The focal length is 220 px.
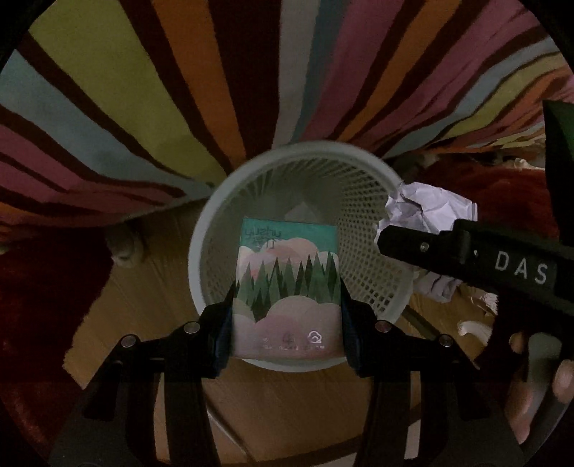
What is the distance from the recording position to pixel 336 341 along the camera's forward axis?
0.084 metres

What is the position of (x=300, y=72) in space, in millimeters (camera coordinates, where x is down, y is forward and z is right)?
(-77, 85, 6)

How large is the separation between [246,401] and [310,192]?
0.561 m

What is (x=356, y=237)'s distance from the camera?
0.346m

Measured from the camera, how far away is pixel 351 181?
0.871ft

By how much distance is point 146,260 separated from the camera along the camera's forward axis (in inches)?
15.55

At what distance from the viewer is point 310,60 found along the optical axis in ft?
0.252

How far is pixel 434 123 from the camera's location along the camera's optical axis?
16.1 cm

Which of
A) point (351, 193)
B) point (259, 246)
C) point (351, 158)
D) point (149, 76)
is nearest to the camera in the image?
point (149, 76)

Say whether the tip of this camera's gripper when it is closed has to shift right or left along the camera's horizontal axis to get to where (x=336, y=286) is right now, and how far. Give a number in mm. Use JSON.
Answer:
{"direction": "right", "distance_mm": 23}

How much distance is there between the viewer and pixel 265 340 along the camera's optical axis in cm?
8.2

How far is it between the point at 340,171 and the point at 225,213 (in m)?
0.143

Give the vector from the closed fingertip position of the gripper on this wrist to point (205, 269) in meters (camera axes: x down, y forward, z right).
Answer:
(-0.002, 0.059, -0.074)

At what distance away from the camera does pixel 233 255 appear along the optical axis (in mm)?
286

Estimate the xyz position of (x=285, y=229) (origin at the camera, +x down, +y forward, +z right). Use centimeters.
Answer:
(-0.2, 11.0, -0.1)

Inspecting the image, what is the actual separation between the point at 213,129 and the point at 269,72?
54 mm

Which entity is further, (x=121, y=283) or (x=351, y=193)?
(x=121, y=283)

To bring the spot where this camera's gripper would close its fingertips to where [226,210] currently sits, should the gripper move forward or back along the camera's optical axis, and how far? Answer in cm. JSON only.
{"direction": "forward", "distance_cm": 6.3}

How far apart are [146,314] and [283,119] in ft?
1.615

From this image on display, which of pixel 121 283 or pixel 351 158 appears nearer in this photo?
pixel 351 158

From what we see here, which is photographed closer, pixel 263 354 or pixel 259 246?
pixel 263 354

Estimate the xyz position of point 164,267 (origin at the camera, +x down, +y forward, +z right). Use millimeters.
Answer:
(70, 402, -255)

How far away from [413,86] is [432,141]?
5.86 inches

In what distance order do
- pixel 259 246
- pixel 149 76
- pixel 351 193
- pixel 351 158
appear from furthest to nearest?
pixel 351 193 > pixel 351 158 > pixel 259 246 > pixel 149 76

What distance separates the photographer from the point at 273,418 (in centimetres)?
49.2

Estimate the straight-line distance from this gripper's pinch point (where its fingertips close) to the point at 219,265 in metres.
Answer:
0.125

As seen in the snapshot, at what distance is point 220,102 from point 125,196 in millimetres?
148
